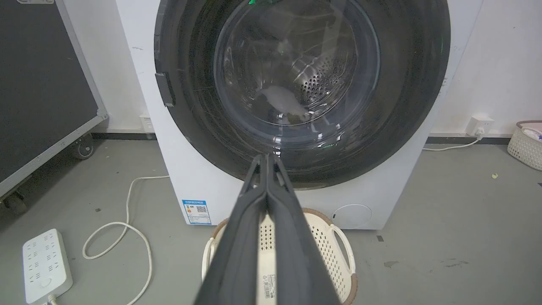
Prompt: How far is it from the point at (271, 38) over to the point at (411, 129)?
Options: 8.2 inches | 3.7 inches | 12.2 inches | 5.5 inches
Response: 12.2 inches

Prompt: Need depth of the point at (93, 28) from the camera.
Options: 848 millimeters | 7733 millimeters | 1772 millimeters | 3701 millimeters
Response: 848 millimeters

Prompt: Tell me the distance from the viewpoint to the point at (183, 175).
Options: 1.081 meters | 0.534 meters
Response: 0.534 meters

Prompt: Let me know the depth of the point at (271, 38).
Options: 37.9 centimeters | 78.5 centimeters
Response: 37.9 centimeters

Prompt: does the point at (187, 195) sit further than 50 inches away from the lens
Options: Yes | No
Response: No

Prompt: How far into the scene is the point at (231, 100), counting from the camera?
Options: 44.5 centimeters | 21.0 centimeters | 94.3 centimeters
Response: 44.5 centimeters

